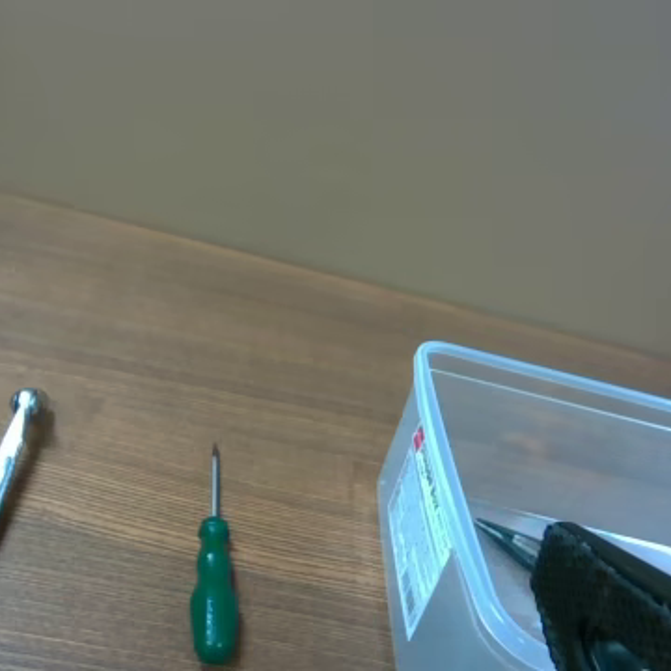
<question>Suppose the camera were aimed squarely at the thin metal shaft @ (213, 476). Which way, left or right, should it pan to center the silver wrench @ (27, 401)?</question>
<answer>Left.</answer>
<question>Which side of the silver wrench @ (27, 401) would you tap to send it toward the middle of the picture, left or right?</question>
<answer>Left.</answer>
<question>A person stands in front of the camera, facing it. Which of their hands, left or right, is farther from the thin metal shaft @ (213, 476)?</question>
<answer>Left.</answer>
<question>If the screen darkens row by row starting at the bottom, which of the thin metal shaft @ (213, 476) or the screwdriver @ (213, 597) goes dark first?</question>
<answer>The screwdriver.</answer>
